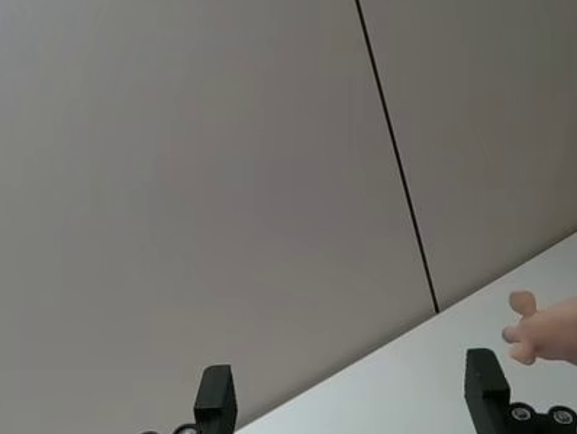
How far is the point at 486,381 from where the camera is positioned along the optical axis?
6.46 inches

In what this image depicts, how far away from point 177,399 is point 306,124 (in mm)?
268

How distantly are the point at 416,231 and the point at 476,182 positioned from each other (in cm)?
8.8

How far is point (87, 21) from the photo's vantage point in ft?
1.395

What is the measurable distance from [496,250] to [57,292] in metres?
0.449

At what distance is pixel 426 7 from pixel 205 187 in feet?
0.901

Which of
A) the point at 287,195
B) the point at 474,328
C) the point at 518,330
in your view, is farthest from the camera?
the point at 474,328

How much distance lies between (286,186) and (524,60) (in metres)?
0.303

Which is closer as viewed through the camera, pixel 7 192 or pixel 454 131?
pixel 7 192

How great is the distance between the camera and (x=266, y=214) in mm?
514

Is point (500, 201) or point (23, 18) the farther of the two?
point (500, 201)

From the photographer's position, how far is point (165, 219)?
1.575 feet

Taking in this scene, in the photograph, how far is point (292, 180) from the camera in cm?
51.7

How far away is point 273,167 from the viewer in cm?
50.8

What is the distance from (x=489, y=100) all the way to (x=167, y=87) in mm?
336

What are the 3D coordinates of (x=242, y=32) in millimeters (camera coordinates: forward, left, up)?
(472, 38, 154)

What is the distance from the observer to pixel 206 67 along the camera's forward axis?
46.7 centimetres

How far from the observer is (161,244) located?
1.584 ft

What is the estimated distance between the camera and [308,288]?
21.49 inches

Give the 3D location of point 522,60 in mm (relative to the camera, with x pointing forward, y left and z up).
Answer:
(593, -253, 169)

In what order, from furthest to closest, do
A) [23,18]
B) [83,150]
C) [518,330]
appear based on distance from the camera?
[83,150] → [23,18] → [518,330]

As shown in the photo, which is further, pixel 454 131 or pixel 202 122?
pixel 454 131

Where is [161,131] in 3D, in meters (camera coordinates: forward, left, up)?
(0.464, 0.102, 0.069)
